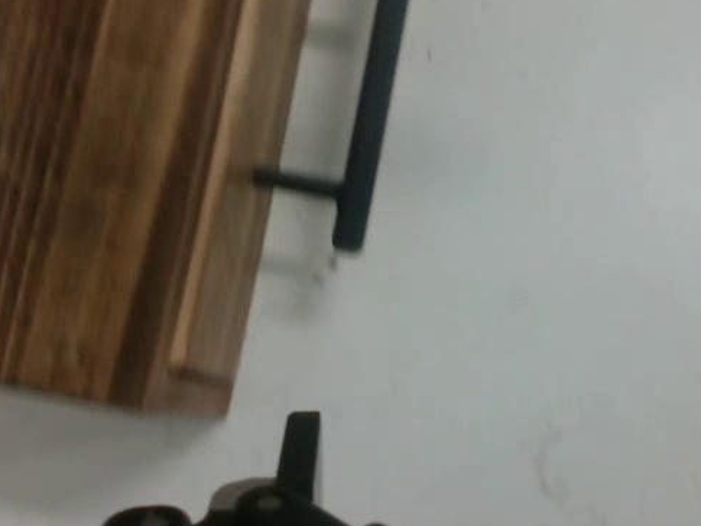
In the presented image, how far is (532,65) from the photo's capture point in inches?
19.07

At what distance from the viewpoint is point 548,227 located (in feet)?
1.526

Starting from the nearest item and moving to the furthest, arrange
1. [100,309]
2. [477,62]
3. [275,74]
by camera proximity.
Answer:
[100,309]
[275,74]
[477,62]

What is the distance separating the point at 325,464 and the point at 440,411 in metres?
0.065

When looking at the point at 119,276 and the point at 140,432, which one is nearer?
the point at 119,276

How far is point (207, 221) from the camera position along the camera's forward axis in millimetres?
334

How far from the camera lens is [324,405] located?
45.2 centimetres

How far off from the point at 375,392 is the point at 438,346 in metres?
0.041

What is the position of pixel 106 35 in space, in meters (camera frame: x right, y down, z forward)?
(-0.094, -0.088, 0.342)

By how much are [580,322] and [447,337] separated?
6.9 cm

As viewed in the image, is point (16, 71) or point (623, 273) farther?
point (623, 273)

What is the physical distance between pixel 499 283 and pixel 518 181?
5.8 centimetres

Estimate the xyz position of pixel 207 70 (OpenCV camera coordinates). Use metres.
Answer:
(-0.055, -0.074, 0.340)

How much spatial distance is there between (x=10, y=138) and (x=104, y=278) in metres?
0.066

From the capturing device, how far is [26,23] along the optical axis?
345 millimetres

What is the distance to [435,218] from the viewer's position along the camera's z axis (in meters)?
0.470

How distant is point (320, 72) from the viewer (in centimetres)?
49.0

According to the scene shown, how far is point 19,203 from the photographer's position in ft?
1.094

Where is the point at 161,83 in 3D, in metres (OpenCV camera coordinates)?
(-0.072, -0.069, 0.339)

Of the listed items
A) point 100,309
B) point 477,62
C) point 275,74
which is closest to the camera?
point 100,309

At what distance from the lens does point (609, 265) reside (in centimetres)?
45.9

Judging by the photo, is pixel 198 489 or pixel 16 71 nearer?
pixel 16 71

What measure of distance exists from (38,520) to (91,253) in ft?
0.629
